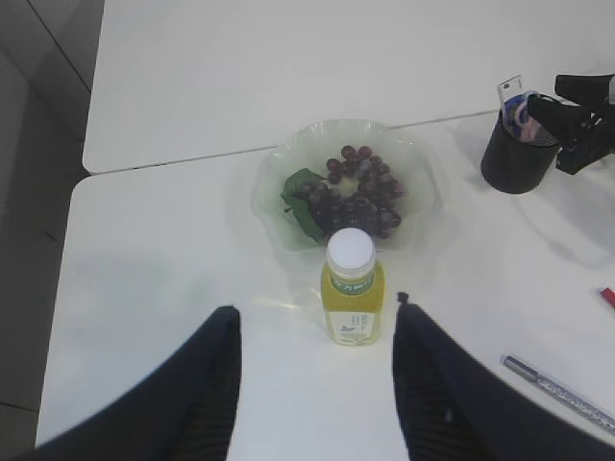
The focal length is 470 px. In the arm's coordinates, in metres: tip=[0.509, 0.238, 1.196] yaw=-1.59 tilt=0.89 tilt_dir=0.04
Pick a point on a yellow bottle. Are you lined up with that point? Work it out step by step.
Yellow bottle: pixel (352, 298)
Going straight down, the gripper lands at: (342, 455)
Error right in the picture ≈ 0.015 m
Error up in the picture ≈ 0.118 m
Picture right, in the arm's axes = (cos(yaw), sin(yaw)) = (cos(-1.59), sin(-1.59)) = (-0.019, -1.000)
Picture up, in the arm's axes = (-sin(yaw), cos(yaw)) = (1.000, -0.019)
Move = error right × picture right + error up × picture up = 0.015 × (-0.019, -1.000) + 0.118 × (1.000, -0.019) = (0.118, -0.017) m
Target = tip + move = (0.509, 0.238) + (0.118, -0.017) = (0.627, 0.221) m
Distance to move = √(0.118² + (-0.017)²) = 0.119 m
Lined up (within 0.02 m)? 0.119 ≥ 0.02, so no
